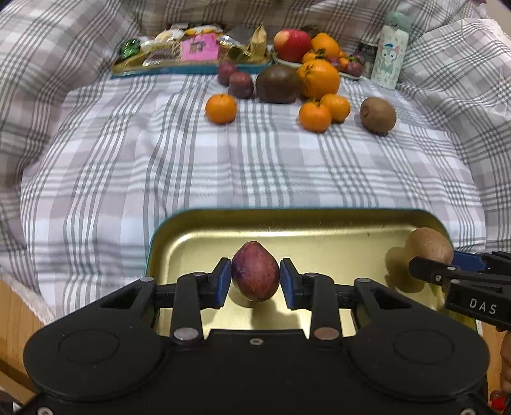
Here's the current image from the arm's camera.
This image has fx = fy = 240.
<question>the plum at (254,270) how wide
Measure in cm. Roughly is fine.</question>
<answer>It's about 4cm across.</answer>
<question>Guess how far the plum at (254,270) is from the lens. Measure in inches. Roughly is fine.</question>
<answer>That's 6in.</answer>
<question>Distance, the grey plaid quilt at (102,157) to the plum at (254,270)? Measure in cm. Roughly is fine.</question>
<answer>23cm or so.</answer>
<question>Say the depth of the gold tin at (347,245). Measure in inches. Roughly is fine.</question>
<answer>I'd estimate 9in.</answer>
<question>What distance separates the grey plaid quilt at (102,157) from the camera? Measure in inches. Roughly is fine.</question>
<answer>Close to 9in.</answer>
